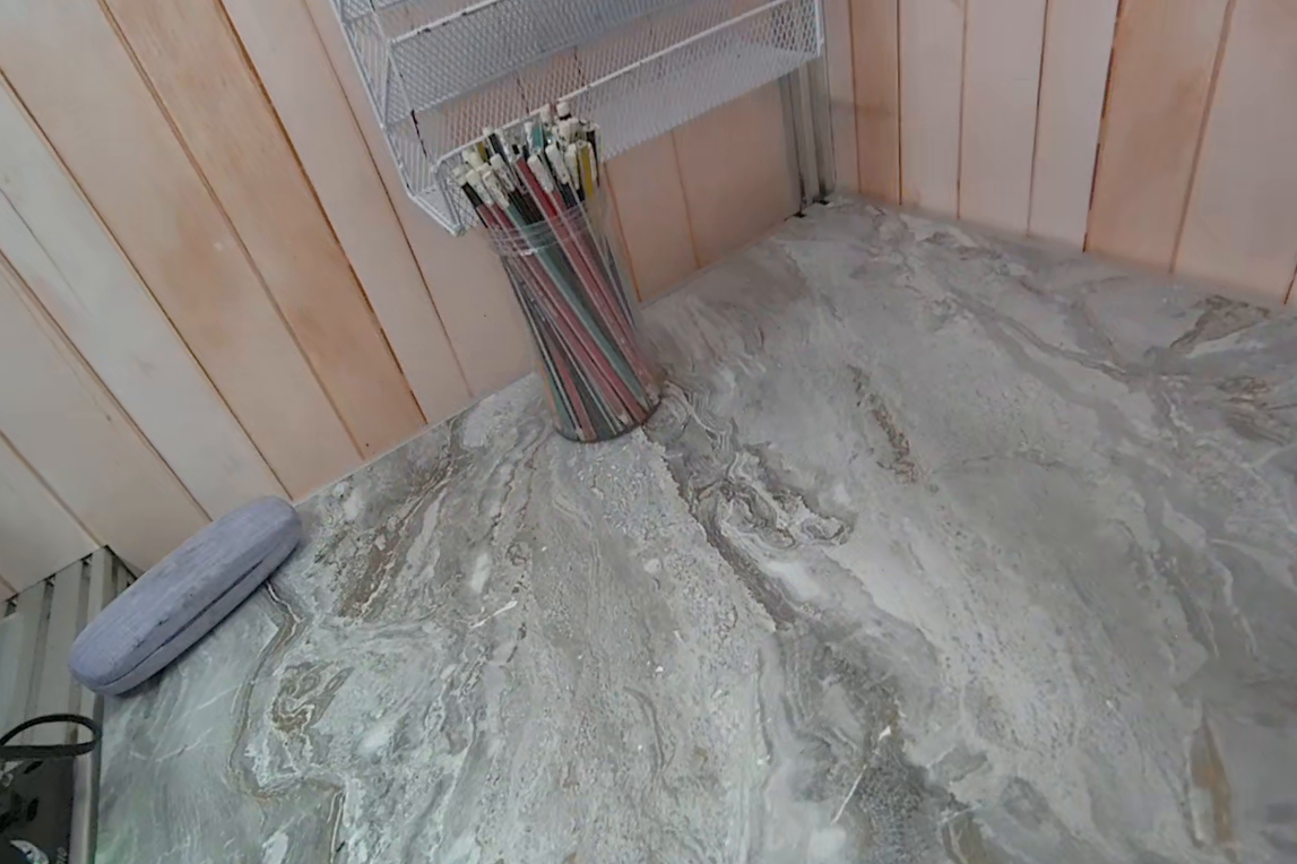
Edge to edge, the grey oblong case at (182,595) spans 5 cm.
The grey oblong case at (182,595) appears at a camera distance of 49 cm.
